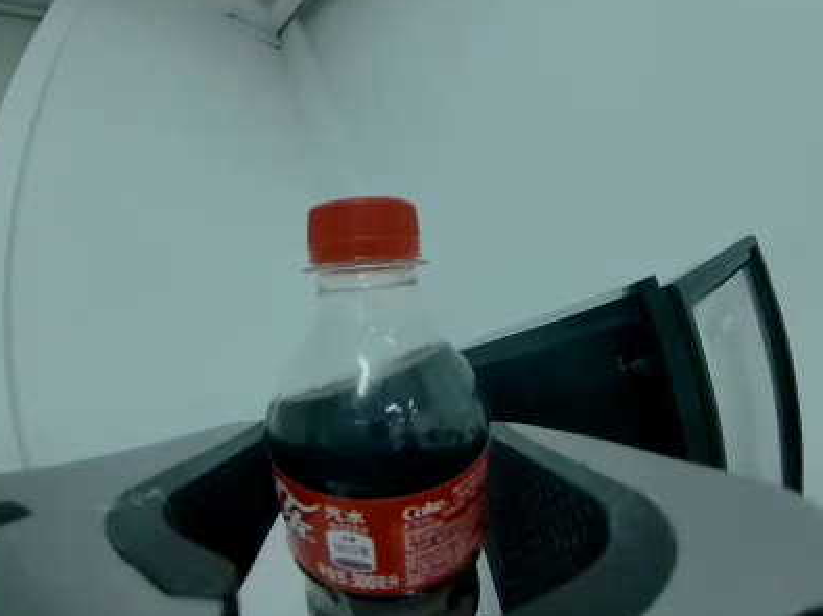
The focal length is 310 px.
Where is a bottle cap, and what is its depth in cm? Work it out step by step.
Pixel: (356, 228)
Endpoints: (363, 199), (363, 262)
Size in the image = 262 - 199 = 63 px
Actual size ~ 1.8 cm
Distance = focal length * actual size / size in the image = 310 * 1.8 / 63 = 8.9 cm
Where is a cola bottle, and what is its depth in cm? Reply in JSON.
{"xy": [379, 418], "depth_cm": 8.0}
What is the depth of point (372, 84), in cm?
106.0
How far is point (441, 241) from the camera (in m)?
0.905
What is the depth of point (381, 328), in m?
0.091
